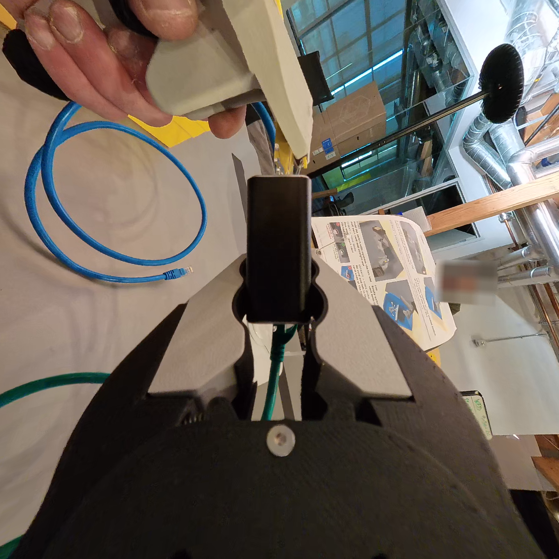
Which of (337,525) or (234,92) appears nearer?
(337,525)

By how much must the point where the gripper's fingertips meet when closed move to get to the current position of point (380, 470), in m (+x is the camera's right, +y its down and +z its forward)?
(0.019, 0.052, -0.107)

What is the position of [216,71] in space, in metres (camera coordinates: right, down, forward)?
(-0.024, -0.080, 0.090)

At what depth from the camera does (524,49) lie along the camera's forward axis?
210.8cm

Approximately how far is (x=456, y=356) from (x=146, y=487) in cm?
490.7

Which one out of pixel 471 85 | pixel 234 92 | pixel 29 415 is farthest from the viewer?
pixel 471 85

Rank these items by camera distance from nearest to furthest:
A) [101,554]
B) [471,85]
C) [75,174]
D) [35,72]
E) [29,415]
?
1. [101,554]
2. [35,72]
3. [29,415]
4. [75,174]
5. [471,85]

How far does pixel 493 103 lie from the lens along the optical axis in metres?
1.476

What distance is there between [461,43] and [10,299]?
160.99 inches

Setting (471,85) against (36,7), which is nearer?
(36,7)

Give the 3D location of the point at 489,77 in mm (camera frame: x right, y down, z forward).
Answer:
(1295, -1248, 1446)

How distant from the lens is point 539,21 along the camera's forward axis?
6.919ft

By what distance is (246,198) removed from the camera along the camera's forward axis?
2.076 ft

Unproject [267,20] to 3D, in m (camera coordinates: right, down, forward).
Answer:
(-0.004, -0.086, 0.078)

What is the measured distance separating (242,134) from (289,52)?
771mm

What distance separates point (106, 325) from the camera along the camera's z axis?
0.778 feet

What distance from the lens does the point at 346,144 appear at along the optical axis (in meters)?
3.610

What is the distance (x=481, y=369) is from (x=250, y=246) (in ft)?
16.390

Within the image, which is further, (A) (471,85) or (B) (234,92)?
(A) (471,85)

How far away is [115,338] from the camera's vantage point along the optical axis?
0.792ft

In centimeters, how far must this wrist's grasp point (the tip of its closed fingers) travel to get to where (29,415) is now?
21.9

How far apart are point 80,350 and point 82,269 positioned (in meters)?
0.076

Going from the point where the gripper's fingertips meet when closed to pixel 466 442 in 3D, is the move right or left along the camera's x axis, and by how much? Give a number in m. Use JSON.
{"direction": "right", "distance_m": 0.042}

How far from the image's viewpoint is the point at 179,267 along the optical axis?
0.346 metres

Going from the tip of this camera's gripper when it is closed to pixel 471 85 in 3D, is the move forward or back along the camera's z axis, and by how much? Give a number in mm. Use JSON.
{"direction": "forward", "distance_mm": 2415}

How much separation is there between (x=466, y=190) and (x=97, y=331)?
456.4 centimetres

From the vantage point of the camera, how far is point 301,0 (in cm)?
398.0
